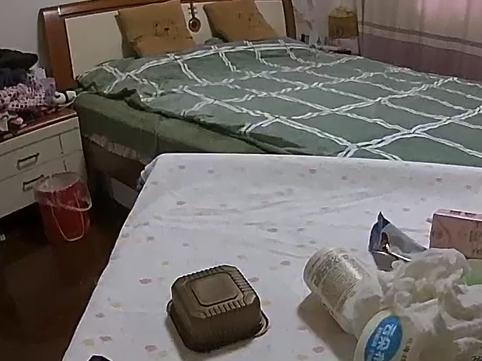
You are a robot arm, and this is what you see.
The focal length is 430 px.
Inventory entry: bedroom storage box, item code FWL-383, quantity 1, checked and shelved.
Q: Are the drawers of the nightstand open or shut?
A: Shut
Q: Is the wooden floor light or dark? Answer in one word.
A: Dark
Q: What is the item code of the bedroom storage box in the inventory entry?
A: FWL-383
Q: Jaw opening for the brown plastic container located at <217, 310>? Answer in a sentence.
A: A gripper closing on the brown plastic container located at <217, 310> needs an opening of about 0.07 m.
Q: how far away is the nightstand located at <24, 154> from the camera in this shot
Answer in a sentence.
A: The z-distance from the camera to the nightstand located at <24, 154> is 1.66 m.
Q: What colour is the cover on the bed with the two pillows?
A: Green with white lines
